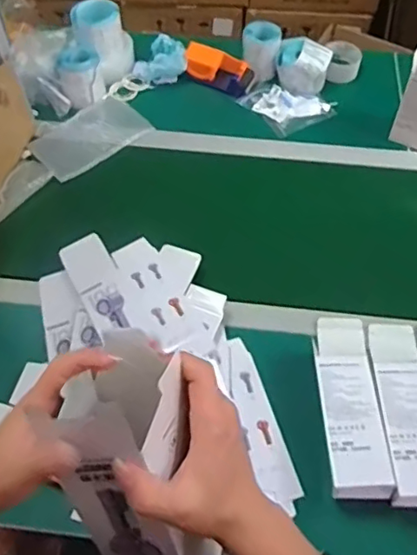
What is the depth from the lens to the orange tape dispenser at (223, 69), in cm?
117.8
